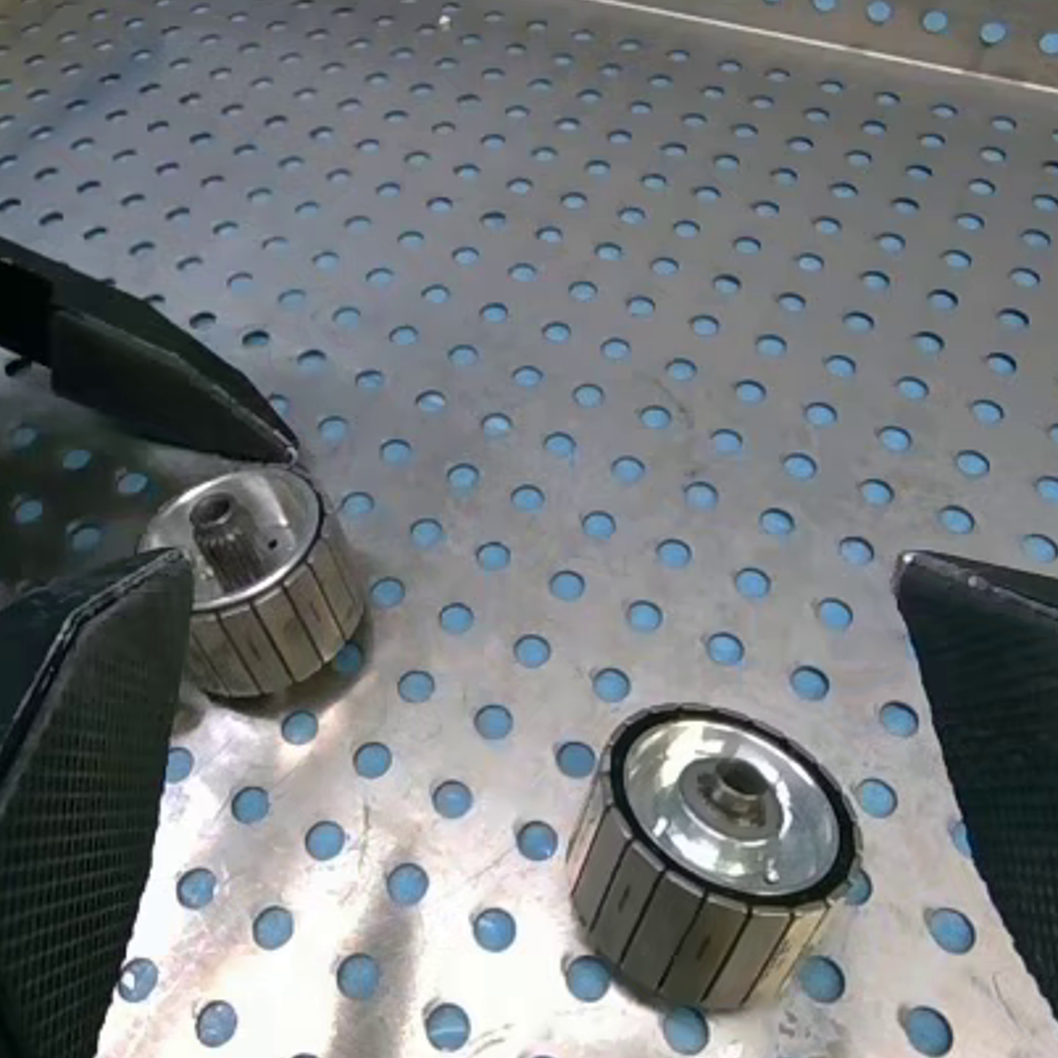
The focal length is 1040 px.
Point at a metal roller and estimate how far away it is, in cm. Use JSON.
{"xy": [714, 840], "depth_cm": 13.4}
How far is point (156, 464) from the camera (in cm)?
21.1
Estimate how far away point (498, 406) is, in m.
0.218
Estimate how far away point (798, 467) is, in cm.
20.6
